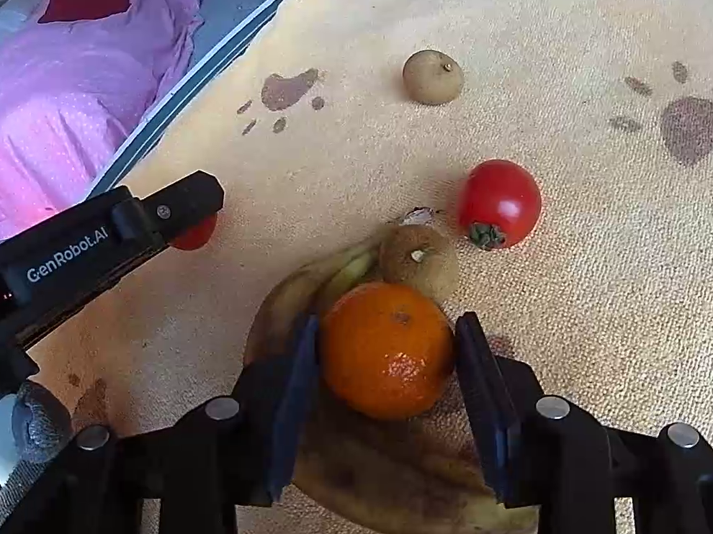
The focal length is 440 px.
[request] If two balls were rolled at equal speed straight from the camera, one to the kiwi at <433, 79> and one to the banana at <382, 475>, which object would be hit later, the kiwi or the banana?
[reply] the kiwi
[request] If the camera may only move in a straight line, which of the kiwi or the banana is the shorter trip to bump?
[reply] the banana
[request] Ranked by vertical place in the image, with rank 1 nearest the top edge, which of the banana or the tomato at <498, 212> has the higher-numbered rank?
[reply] the banana
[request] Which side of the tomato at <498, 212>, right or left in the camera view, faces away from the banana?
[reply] right
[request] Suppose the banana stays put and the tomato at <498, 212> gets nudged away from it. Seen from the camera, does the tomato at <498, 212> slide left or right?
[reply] right
